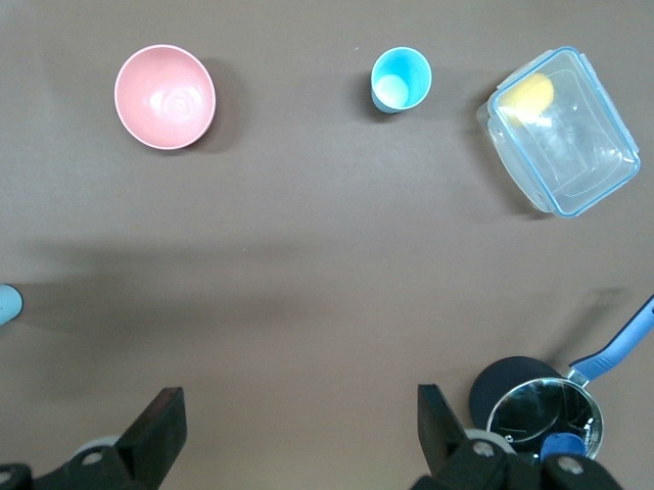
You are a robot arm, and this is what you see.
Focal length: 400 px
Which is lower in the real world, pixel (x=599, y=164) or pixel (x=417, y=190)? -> pixel (x=417, y=190)
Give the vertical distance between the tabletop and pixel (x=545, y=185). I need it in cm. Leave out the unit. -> 7.0
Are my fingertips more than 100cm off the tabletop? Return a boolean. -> false
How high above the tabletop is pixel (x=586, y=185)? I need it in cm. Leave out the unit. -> 5.1
